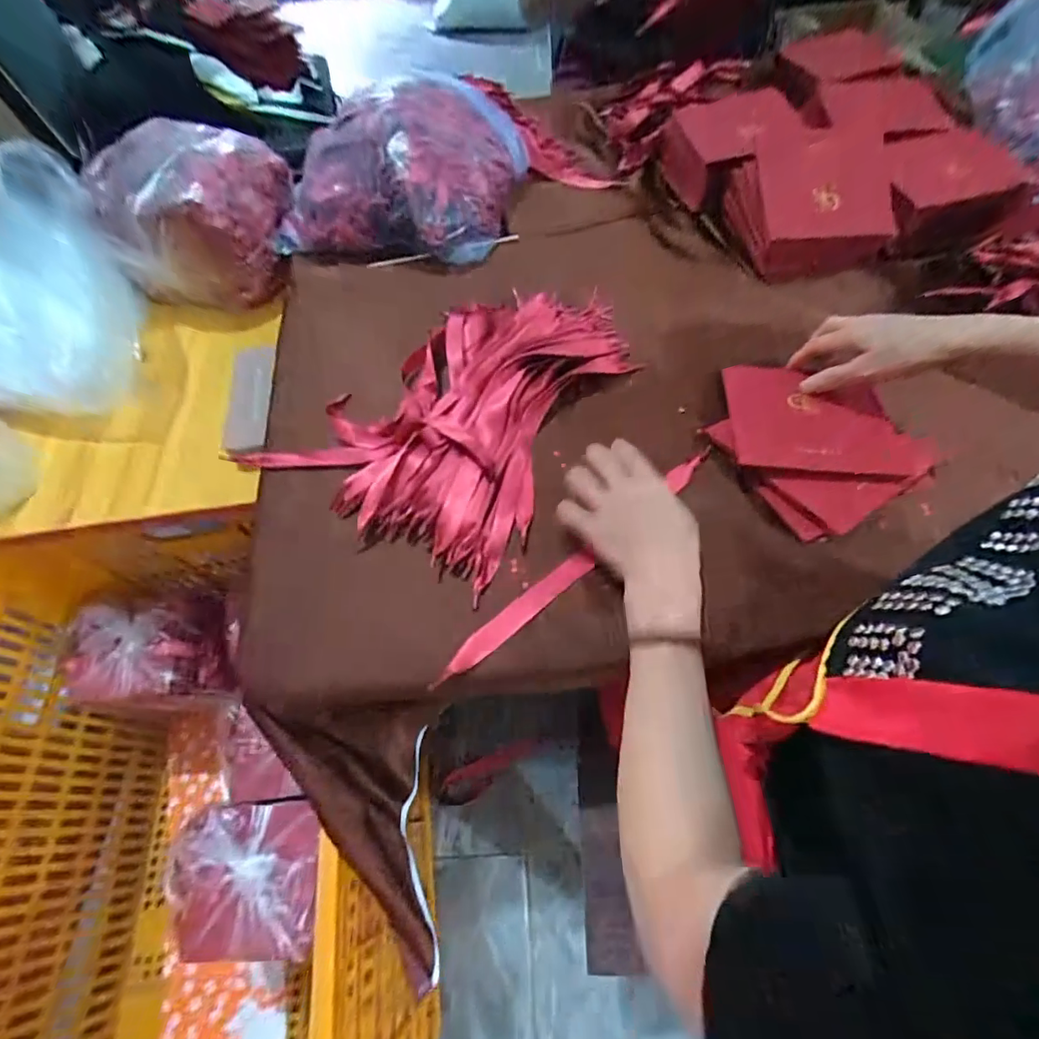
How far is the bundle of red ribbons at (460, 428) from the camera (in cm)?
49.6
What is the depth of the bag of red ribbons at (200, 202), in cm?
66.9
